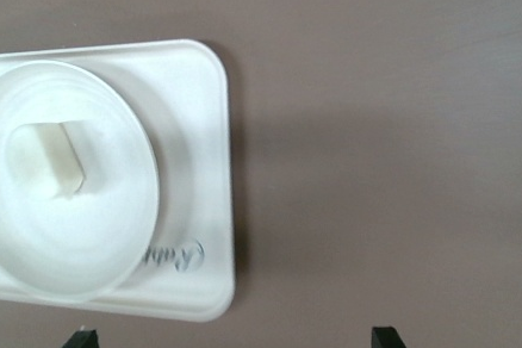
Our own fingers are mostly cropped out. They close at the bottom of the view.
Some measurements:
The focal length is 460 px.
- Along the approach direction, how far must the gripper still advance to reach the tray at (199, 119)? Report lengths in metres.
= 0.20
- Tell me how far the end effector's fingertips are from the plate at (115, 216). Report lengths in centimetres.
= 25
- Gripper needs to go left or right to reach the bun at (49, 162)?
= left
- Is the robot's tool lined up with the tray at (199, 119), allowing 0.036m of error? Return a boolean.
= False
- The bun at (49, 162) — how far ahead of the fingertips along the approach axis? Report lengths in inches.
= 9
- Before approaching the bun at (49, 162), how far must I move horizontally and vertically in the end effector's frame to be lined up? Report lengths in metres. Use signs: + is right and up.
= (-0.17, 0.04)
